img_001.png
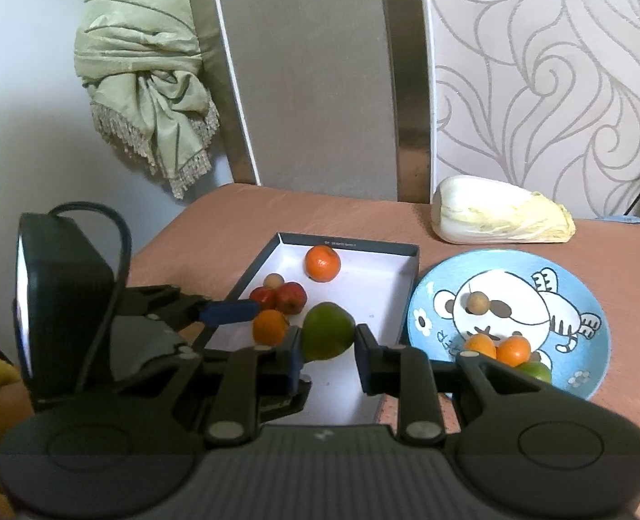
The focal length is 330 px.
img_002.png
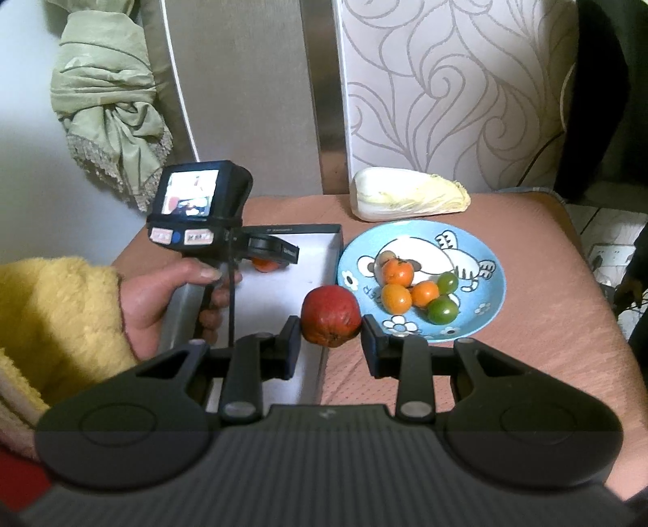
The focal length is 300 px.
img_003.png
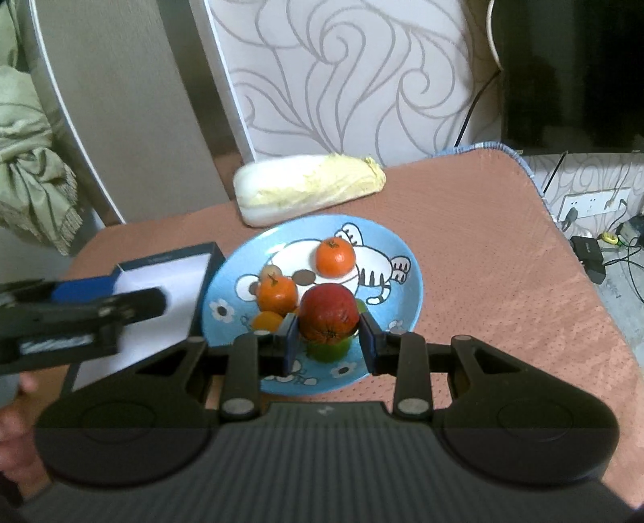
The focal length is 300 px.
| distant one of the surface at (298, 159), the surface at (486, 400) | surface at (298, 159) |
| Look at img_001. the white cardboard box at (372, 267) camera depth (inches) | 15.1 |
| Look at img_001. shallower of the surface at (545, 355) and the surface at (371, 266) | surface at (545, 355) |
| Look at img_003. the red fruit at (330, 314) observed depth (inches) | 5.1 |
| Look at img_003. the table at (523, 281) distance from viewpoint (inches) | 9.9 |
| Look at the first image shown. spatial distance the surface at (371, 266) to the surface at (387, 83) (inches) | 11.0 |
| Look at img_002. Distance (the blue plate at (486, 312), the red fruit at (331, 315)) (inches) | 9.5 |
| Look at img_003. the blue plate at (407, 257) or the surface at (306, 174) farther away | surface at (306, 174) |
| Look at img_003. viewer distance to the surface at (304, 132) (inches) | 20.4 |
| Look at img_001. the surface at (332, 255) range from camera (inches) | 14.7 |
